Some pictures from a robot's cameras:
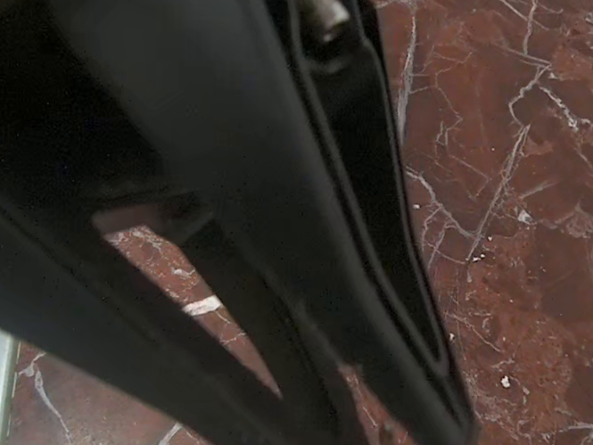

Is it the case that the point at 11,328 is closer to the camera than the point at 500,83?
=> yes
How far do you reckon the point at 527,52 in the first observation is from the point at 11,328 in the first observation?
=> ~53.0 centimeters
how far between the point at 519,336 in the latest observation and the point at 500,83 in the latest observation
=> ~23.2 centimeters
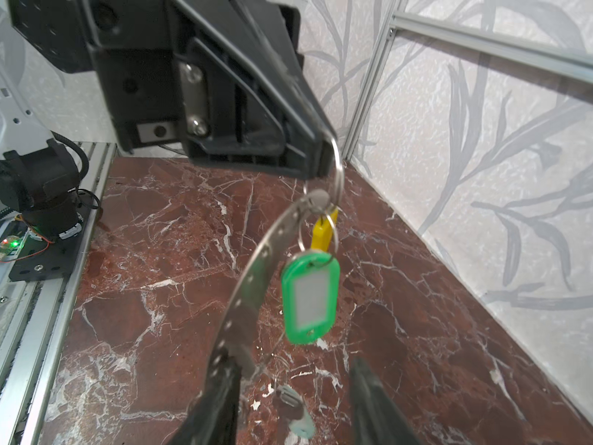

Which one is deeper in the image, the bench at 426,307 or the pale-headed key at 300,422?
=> the bench
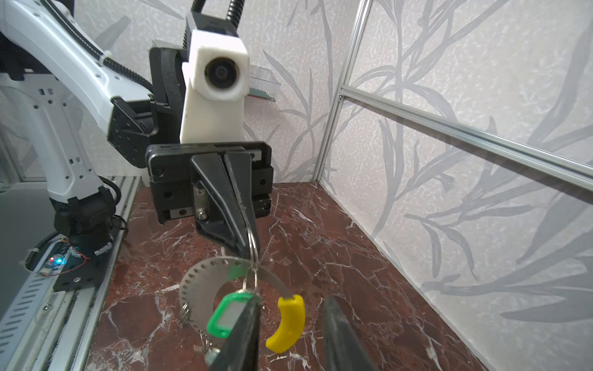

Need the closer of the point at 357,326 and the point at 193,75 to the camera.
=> the point at 193,75
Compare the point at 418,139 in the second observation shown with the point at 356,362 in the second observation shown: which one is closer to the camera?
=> the point at 356,362 in the second observation shown
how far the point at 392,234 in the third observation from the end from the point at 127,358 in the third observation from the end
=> ~4.5 centimeters
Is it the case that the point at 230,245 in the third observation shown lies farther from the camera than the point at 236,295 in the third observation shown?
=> yes
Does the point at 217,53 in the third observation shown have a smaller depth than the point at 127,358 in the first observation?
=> no
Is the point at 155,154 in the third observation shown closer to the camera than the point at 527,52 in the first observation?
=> yes
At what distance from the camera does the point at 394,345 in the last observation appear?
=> ~43.7 centimeters
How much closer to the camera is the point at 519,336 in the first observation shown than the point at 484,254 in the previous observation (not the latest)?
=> 18.7 centimeters
